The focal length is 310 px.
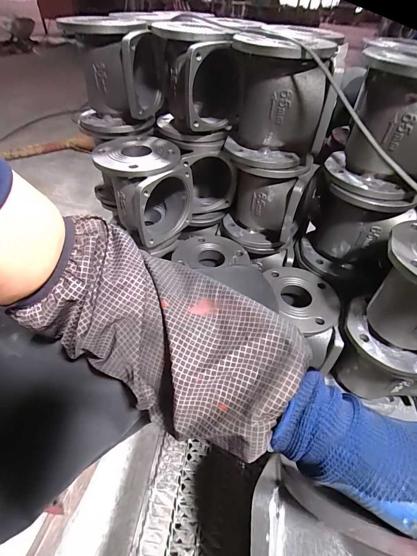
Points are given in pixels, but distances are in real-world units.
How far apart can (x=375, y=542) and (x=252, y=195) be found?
23.77 inches

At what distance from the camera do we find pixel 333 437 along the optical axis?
17.2 cm

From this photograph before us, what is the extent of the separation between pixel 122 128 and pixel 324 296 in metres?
0.575

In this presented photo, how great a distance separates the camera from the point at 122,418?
275 mm

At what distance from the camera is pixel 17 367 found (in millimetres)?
273

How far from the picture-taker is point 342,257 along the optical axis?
662 mm

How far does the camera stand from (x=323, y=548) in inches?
8.70

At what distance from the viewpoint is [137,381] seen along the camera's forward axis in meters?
0.220

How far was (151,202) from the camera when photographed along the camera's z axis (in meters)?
0.762

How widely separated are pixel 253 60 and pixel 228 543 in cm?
74.2

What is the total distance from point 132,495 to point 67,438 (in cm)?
36.0

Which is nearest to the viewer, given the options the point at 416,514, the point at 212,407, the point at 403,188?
the point at 416,514

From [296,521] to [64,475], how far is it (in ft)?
0.676

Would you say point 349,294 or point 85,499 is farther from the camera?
point 349,294

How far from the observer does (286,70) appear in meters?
0.491

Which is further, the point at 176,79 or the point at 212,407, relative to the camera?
the point at 176,79

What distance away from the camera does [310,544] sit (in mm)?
226

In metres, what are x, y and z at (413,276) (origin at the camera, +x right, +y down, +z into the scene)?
(0.281, -0.003, 0.421)

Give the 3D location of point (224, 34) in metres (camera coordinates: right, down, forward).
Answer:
(0.027, -0.423, 0.533)

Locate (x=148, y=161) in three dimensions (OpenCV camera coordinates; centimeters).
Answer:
(-11.8, -23.0, 60.7)

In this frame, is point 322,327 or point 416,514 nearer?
point 416,514

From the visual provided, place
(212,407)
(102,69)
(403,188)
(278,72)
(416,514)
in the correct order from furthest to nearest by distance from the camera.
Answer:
(102,69) > (403,188) > (278,72) > (212,407) > (416,514)

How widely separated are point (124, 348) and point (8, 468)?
0.601ft
